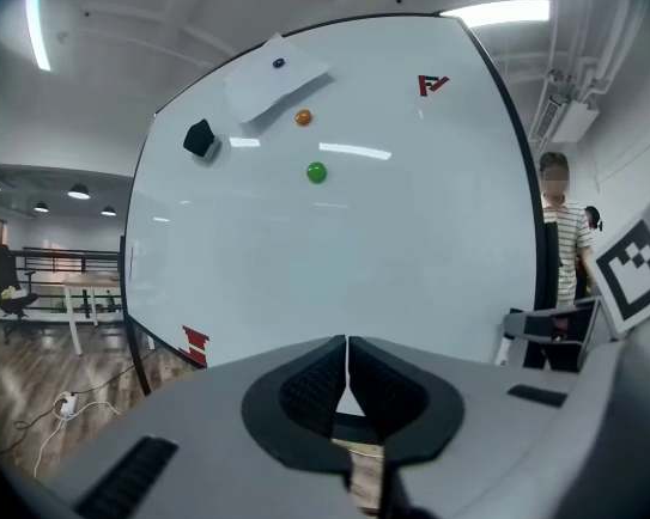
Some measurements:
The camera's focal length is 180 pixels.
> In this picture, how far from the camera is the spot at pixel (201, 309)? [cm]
approximately 36.1 cm
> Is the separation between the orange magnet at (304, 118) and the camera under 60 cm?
yes
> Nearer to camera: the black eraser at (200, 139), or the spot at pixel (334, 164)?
the spot at pixel (334, 164)
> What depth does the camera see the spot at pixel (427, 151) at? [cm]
approximately 21.1 cm
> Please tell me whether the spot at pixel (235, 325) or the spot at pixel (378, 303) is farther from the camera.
the spot at pixel (235, 325)
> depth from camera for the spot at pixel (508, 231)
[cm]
approximately 17.6 cm
